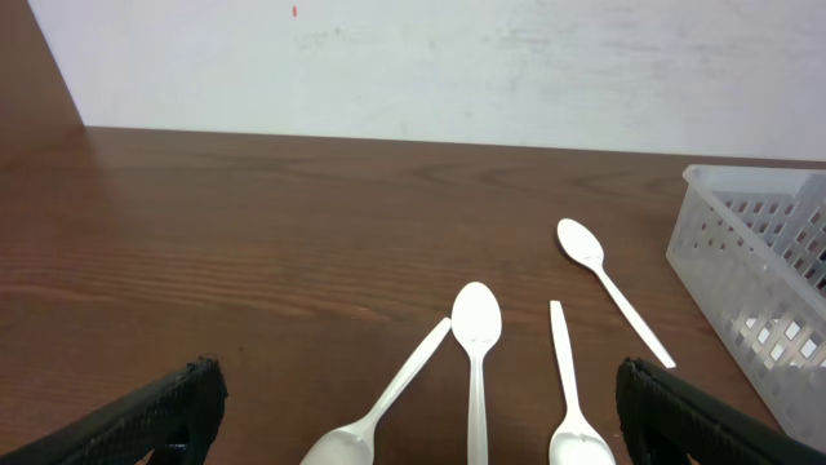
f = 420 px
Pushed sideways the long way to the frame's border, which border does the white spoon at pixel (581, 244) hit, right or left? left
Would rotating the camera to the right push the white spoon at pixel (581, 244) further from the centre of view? no
